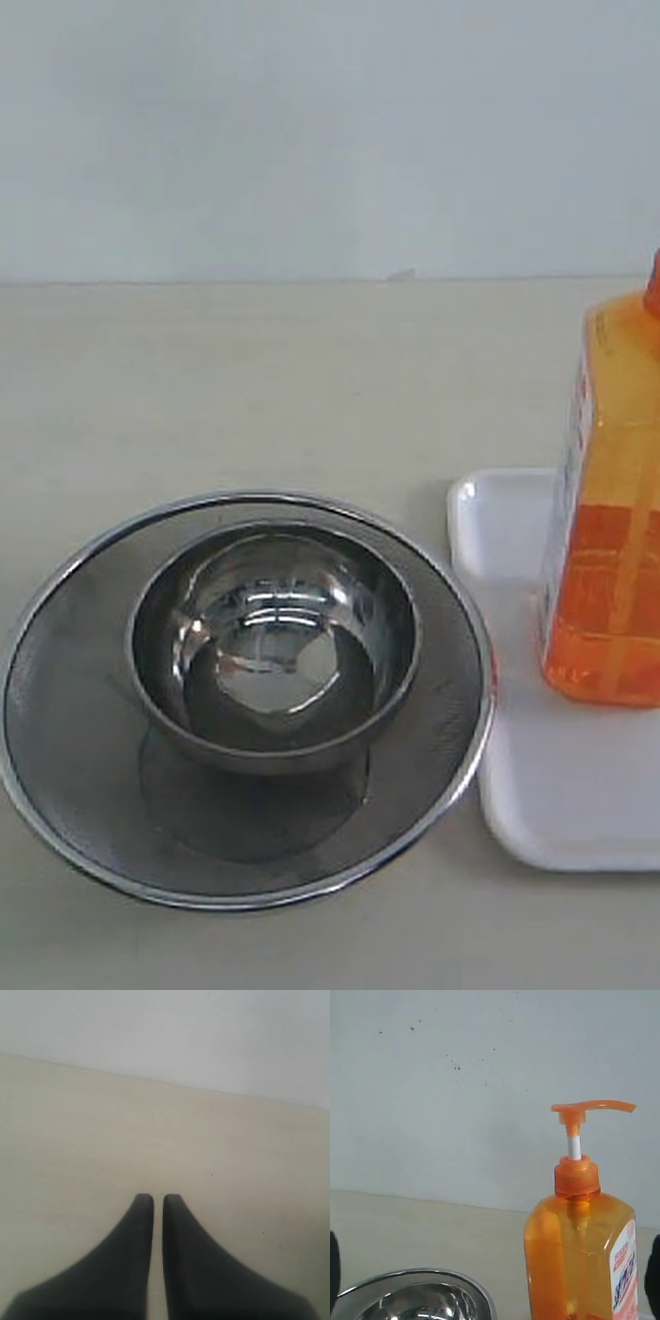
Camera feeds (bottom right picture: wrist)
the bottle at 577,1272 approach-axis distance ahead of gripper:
13.3 cm
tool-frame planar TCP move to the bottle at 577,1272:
right 6.1 cm, down 10.9 cm
